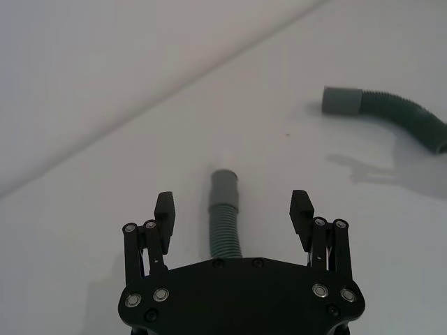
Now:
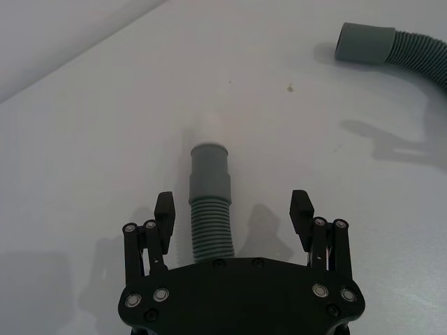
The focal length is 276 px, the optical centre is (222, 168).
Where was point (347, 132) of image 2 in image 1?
[329, 165]
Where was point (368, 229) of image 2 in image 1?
hidden
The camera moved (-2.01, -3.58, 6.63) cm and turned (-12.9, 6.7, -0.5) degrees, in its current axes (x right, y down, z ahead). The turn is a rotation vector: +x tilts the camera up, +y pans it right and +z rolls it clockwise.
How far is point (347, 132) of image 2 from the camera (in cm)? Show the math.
In image 1: (329, 165)
Lens distortion: small
Without the rotation = (329, 165) rotated by (12.9, -6.7, 0.5) degrees = (296, 104)
Parallax in x = 296 - 347 = -51 px
Pixels from centre = 296 - 222 = 74 px
Depth = (focal length * move right - pixels from centre * move ahead) / parallax = (276 * (-2.01) - 74 * 6.63) / (-51) = (-554.76 - 490.62) / (-51) = -1045.38 / (-51) = 20.5 cm
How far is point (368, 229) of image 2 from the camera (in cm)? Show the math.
In image 1: hidden, so can't triangulate
Depth by eye ~ 17.0 cm
